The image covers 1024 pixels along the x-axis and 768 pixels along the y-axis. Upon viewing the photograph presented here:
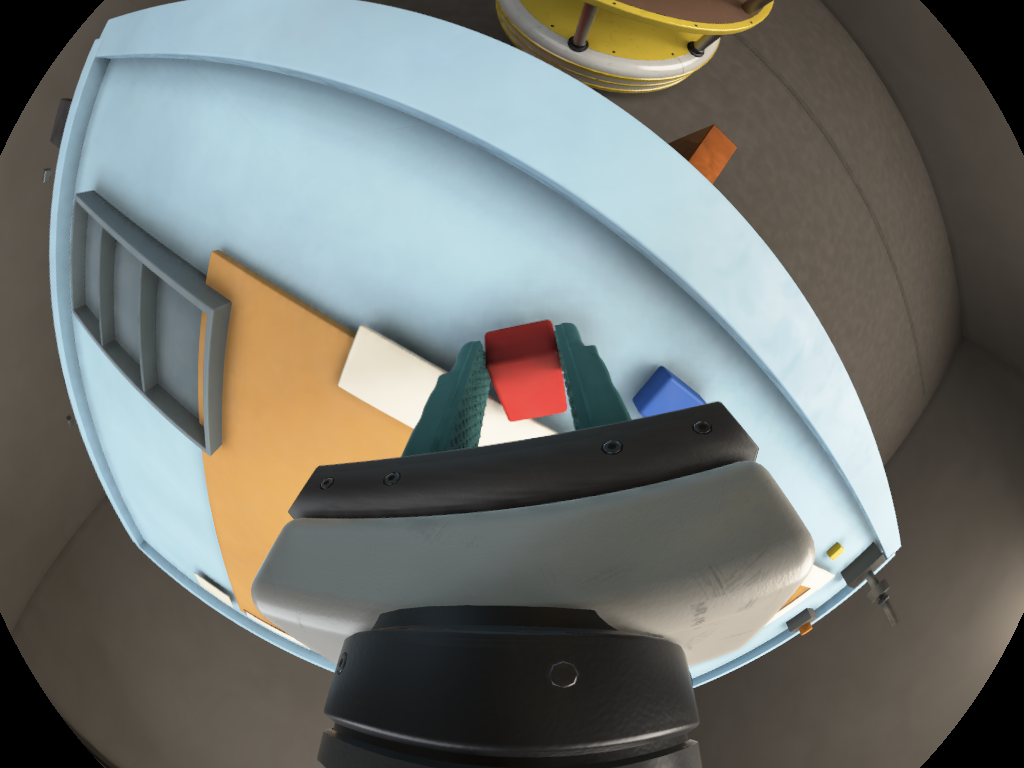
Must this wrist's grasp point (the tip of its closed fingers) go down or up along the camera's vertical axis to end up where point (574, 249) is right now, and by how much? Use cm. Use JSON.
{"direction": "up", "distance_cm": 6.7}

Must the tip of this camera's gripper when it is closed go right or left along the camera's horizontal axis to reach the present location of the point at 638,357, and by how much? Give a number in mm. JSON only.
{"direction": "right", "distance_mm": 85}

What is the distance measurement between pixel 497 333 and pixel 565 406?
0.07 meters

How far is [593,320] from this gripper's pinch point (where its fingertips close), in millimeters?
65

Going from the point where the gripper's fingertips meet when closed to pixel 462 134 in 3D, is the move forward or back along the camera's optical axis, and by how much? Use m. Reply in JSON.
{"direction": "back", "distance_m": 0.034}

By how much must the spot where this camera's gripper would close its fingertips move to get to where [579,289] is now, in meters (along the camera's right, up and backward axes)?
(0.038, 0.044, -0.025)

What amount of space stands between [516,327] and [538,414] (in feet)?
0.20

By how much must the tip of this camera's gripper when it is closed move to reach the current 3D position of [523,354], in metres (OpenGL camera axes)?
(0.001, -0.002, 0.009)

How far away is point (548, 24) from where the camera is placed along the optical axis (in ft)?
1.46

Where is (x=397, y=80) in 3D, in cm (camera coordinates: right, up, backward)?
(-6.3, 16.6, -12.4)

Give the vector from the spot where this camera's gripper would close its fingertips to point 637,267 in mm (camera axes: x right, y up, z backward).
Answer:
(77, 59, -16)

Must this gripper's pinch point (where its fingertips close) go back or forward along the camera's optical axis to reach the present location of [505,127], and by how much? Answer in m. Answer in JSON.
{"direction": "back", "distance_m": 0.045}

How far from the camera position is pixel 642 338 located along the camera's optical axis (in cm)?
22.4

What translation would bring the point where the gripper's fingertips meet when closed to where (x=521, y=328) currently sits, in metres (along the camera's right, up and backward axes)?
(0.000, 0.014, -0.003)

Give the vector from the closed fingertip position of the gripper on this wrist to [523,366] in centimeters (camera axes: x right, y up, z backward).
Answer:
(0.1, -0.8, 0.6)

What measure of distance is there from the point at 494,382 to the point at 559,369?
1.45 inches

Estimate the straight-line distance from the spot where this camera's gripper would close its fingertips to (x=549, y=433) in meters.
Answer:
0.08

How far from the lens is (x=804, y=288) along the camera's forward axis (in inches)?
34.47

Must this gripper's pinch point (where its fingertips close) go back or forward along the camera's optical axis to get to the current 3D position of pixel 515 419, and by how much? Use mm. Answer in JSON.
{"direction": "forward", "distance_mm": 34}

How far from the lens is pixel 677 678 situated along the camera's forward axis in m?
0.03
